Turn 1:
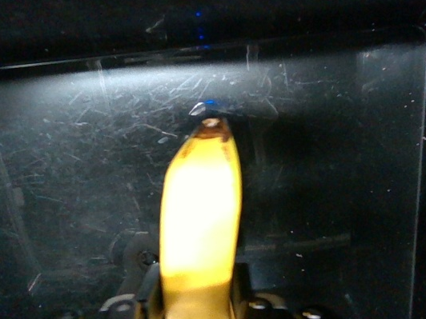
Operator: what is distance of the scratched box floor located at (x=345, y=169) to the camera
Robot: 16.1 centimetres
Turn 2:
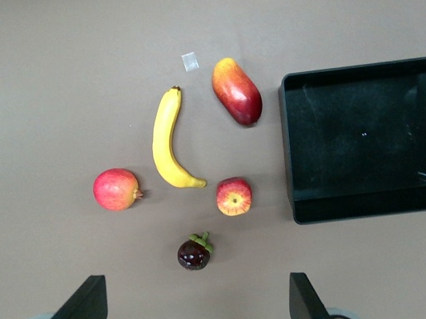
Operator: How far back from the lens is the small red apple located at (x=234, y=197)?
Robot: 53.6 centimetres
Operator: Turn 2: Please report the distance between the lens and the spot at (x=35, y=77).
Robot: 58.0 centimetres
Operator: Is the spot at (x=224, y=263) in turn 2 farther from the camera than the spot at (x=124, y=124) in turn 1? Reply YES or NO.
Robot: YES
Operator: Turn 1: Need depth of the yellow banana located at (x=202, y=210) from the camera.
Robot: 12.9 centimetres
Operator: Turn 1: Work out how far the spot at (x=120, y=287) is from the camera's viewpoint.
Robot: 18.0 centimetres
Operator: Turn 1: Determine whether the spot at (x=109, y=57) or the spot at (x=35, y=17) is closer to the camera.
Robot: the spot at (x=35, y=17)
